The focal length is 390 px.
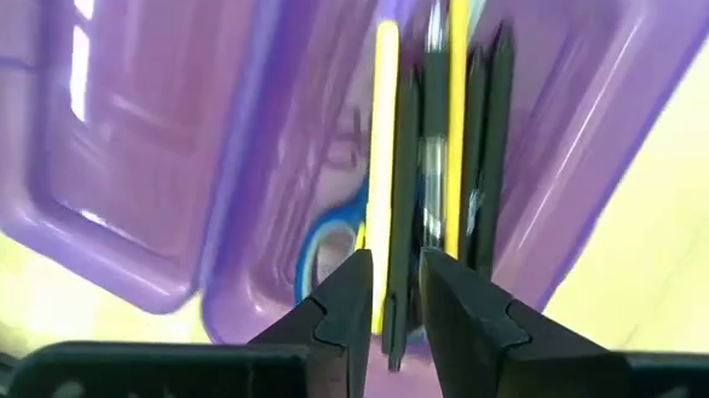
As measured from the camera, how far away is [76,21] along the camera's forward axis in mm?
200

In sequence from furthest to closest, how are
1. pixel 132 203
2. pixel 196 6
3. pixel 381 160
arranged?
pixel 132 203
pixel 196 6
pixel 381 160

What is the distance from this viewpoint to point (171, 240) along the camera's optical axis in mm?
223

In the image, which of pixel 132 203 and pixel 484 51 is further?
pixel 132 203

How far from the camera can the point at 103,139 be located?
0.214m

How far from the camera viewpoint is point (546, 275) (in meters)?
0.200

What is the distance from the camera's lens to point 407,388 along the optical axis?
0.227m

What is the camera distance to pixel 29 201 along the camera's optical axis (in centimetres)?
22.4

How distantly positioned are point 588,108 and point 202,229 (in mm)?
203

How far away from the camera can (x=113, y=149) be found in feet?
0.703

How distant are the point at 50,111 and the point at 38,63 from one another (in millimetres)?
26

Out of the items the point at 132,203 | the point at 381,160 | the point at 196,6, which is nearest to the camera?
the point at 381,160

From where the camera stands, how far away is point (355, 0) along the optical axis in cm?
17.8

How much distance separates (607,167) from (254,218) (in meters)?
0.176

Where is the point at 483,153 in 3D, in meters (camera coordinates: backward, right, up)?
(-0.182, 0.060, 0.021)

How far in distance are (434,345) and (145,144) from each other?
0.190m

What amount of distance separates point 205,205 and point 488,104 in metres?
0.154

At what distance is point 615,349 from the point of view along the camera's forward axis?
206 mm

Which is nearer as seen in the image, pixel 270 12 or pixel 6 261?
pixel 270 12

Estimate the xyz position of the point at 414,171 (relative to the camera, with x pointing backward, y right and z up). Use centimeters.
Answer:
(-16.9, 2.6, 1.2)

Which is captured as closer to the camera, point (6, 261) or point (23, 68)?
point (23, 68)

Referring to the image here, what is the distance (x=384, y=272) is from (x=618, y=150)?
0.400 ft

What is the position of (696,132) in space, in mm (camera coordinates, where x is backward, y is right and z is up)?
(-175, 152, 30)
